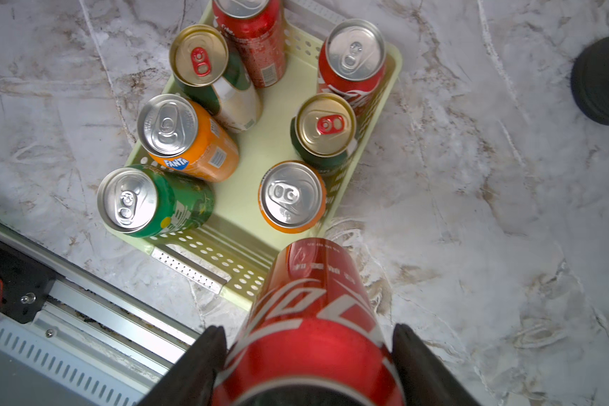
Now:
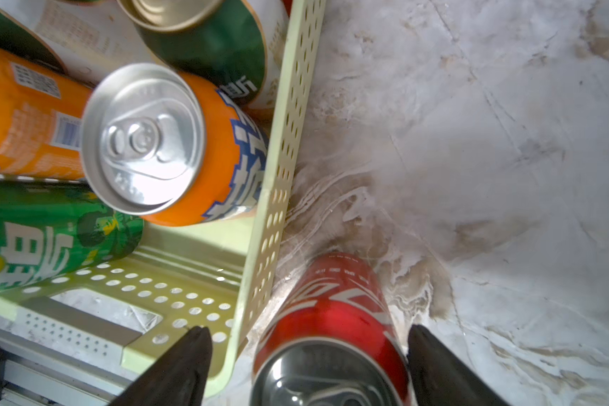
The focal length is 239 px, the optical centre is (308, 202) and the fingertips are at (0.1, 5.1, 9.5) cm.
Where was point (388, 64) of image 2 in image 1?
[388, 165]
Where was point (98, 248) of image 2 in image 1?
[193, 222]
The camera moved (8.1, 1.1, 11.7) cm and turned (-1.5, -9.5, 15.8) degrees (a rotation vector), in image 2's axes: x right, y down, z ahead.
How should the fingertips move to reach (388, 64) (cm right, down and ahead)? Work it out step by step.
Match in image 1: (388, 165)
Lens distortion: small
Corrected for the turn = (388, 165) rotated by (1.5, 9.5, -15.8) degrees = (420, 128)
Parallax in y = 128 − 64 = 64 px
Pixels from centre = 128 − 202 = -74 px
Depth = (focal length × move down − pixels from centre × move ahead) ÷ parallax = (239 × 1.1 − (-74) × 11.7) ÷ 64 = (262.9 − (-865.8)) ÷ 64 = 1128.7 ÷ 64 = 17.6 cm
Right of the camera ≈ 5.9 cm
Down from the camera ≈ -9.5 cm
From the fingertips = (right, down, depth) − fingertips = (5.9, -9.5, 17.6) − (0.1, 5.1, 9.5) = (5.8, -14.6, 8.1) cm
Is that point where the fingertips would close? no
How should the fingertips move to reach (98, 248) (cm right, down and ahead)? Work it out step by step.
Match in image 1: (193, 222)
Lens distortion: small
Corrected for the turn = (193, 222) rotated by (1.5, 9.5, -15.8) degrees = (247, 238)
Parallax in x = 247 − 98 = 149 px
Pixels from centre = 247 − 308 = -61 px
Depth = (focal length × move right − pixels from centre × move ahead) ÷ parallax = (239 × 8.1 − (-61) × 11.7) ÷ 149 = (1935.9 − (-713.7)) ÷ 149 = 2649.6 ÷ 149 = 17.8 cm
Right of the camera ≈ -15.8 cm
Down from the camera ≈ 3.2 cm
From the fingertips = (right, down, depth) − fingertips = (-15.8, 3.2, 17.8) − (0.1, 5.1, 9.5) = (-15.9, -1.9, 8.3) cm
Is that point where the fingertips would close? no
